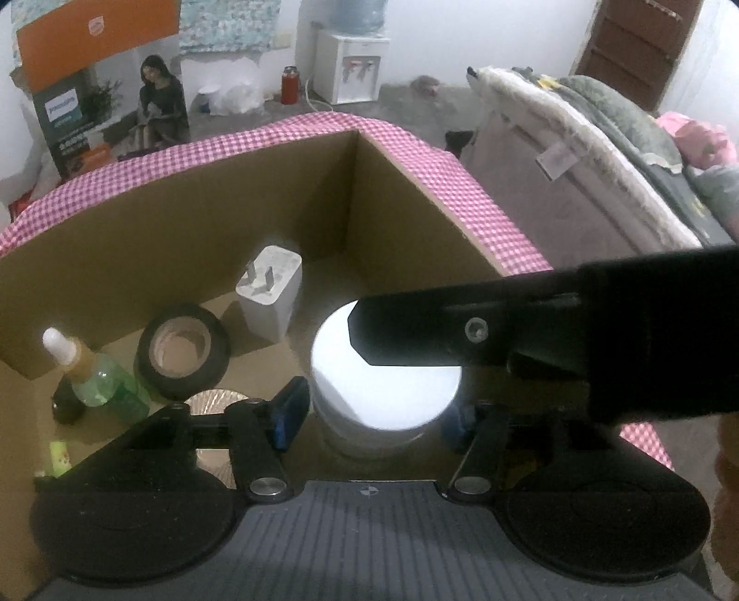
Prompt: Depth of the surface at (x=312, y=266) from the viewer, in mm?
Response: about 270 millimeters

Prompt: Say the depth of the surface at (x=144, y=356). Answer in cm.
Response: about 19.0 centimeters

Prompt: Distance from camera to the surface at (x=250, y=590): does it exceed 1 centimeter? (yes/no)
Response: yes

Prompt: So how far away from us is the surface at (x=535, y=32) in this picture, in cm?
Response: about 162.3 centimeters

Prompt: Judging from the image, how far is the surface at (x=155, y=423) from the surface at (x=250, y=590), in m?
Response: about 0.063 meters

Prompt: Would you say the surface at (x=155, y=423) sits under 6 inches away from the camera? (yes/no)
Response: yes

